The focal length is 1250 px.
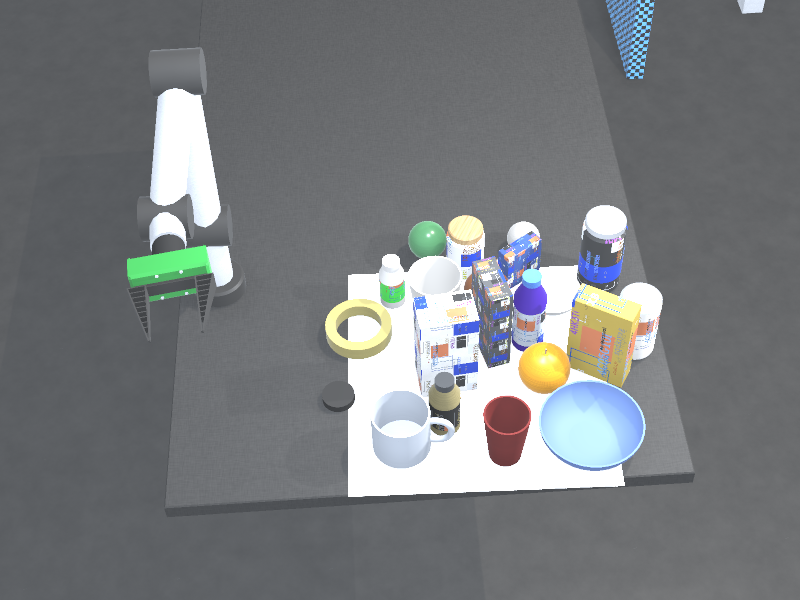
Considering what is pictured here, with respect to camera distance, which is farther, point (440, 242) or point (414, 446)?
point (440, 242)

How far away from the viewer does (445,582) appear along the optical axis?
8.823ft

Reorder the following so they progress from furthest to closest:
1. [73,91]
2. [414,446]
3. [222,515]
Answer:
[73,91], [222,515], [414,446]

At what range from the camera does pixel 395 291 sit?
206.8cm

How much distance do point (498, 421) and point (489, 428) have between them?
0.07 metres

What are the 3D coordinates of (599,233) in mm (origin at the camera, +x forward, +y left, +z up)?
(1997, -319, 106)

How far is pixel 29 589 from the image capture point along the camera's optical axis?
2.71m

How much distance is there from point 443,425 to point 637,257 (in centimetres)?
52.4

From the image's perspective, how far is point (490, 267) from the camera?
1929 mm

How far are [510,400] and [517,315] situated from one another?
174 millimetres

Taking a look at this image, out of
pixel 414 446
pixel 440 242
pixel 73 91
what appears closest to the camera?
pixel 414 446

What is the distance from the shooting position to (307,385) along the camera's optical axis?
6.570 ft

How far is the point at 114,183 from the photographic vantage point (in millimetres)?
3524

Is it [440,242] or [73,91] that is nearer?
[440,242]

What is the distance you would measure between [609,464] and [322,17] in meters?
1.25

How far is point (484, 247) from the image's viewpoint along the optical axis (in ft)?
7.17

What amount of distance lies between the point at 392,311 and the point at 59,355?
1.33 meters

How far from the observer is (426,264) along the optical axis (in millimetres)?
2034

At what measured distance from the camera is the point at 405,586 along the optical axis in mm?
2686

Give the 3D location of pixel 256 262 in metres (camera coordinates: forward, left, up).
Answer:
(2.179, 0.251, 0.066)

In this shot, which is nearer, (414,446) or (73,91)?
(414,446)

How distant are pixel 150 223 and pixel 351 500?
20.06 inches

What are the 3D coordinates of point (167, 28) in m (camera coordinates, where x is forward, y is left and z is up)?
(3.979, 0.742, 0.866)
